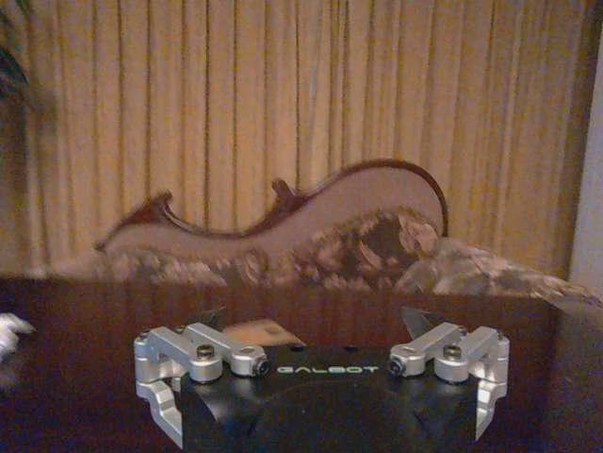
### What distance separates the point at 376,107 from the camera?
[a] 222 cm
[b] 414 cm
[a]

### How far from the camera would you say the point at 414,111 is?
[a] 120 cm
[b] 222 cm
[b]

### 500 cm — is the point at 532,80 closer than that to the camera?
[a] No
[b] Yes
[b]

### Now find how far the point at 376,107 is from the point at 414,111.
[a] 23 cm
[b] 16 cm
[a]

### The point at 140,185 from the point at 115,221, distance?
[a] 29 cm
[b] 101 cm
[c] 54 cm
[d] 188 cm
[a]

### What depth would a depth sensor at the camera report for the point at 148,20?
[a] 25 cm
[b] 51 cm
[c] 106 cm
[d] 217 cm
[d]

